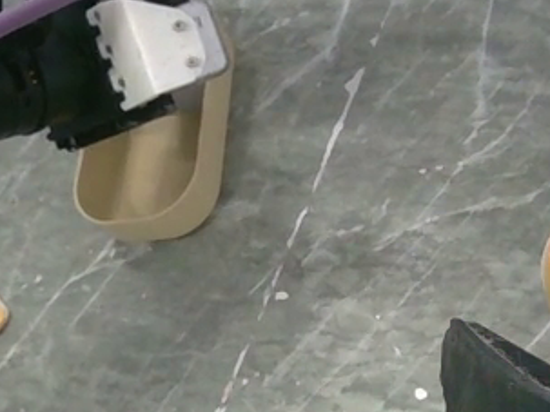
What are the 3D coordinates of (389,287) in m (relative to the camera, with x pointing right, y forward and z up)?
(0.070, 0.489, -0.051)

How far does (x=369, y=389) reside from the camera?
1.526ft

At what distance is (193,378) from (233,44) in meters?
0.269

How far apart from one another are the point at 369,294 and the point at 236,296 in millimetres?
92

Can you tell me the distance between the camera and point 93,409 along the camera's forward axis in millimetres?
530

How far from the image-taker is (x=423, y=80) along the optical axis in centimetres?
54.7

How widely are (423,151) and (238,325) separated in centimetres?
16.7

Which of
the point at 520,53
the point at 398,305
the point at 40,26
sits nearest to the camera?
the point at 40,26

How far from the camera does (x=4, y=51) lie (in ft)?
1.287

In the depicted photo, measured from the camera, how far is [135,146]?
1.991 feet

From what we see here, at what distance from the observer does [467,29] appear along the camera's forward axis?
55.3 cm

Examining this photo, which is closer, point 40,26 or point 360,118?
point 40,26

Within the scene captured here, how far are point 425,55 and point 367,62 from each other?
4.1 cm

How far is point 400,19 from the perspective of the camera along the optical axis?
57.9cm

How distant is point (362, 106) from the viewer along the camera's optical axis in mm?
558

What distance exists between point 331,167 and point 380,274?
0.292 feet

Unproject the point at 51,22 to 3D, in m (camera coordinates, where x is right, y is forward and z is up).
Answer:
(-0.120, 0.421, 0.098)

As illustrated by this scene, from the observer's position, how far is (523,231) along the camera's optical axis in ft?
1.552

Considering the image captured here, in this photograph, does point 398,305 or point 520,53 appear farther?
point 520,53

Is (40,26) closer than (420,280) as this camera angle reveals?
Yes

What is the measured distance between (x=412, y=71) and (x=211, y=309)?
0.705 feet

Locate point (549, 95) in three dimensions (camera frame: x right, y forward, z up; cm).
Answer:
(17.3, 50.7, 6.9)

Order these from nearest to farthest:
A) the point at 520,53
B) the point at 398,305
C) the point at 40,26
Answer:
the point at 40,26 → the point at 398,305 → the point at 520,53
